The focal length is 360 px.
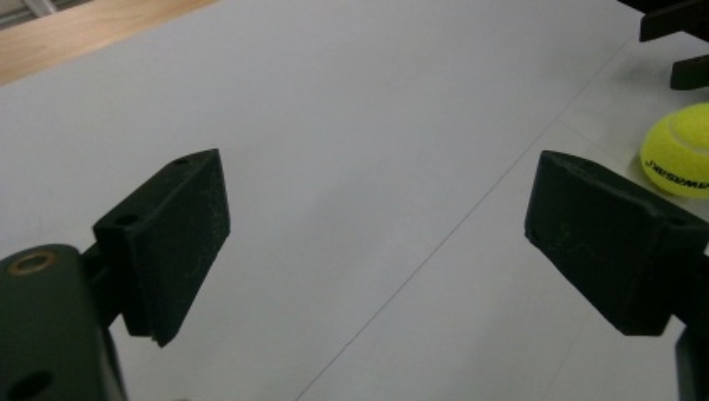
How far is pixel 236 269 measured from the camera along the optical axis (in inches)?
8.13

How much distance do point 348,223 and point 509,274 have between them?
0.10 metres

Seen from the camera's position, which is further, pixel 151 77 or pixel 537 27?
pixel 537 27

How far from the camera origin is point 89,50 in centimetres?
31.9

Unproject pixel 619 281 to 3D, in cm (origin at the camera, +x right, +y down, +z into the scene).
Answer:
(5.3, 1.6, 7.3)

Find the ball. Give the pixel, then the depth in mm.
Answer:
[678,149], 244 mm

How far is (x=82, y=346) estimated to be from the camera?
0.05 metres

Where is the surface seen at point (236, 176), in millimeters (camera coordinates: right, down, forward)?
(-78, -16, 240)

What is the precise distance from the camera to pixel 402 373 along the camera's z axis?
7.42 inches

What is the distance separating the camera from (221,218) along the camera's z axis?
95mm

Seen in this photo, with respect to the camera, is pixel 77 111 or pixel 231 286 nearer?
pixel 231 286

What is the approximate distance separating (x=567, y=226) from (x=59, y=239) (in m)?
0.25

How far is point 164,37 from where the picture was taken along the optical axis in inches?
12.05

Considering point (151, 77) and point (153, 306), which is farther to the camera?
point (151, 77)

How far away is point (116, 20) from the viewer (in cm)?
34.4

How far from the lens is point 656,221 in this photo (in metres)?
0.07

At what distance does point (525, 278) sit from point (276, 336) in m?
0.15

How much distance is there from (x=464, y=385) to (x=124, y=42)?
13.93 inches
